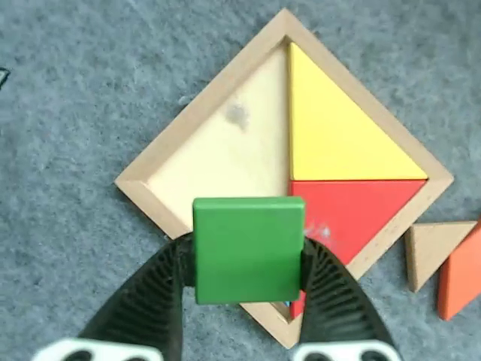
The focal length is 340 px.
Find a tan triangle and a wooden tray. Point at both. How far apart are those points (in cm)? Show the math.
Tan triangle: at (430, 252), depth ≈ 17.0 cm
Wooden tray: at (199, 98), depth ≈ 16.5 cm
Offset across the image ≈ 13.7 cm
Depth offset = 17.0 - 16.5 = 0.5 cm
Total distance = √(offset across the image² + depth offset²) = √(13.7² + 0.5²) = 13.7 cm
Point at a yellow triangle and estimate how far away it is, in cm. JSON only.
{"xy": [338, 128], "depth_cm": 16.8}
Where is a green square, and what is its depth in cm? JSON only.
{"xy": [248, 249], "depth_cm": 10.8}
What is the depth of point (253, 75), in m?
0.173
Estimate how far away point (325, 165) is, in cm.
16.7
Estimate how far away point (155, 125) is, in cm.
17.4
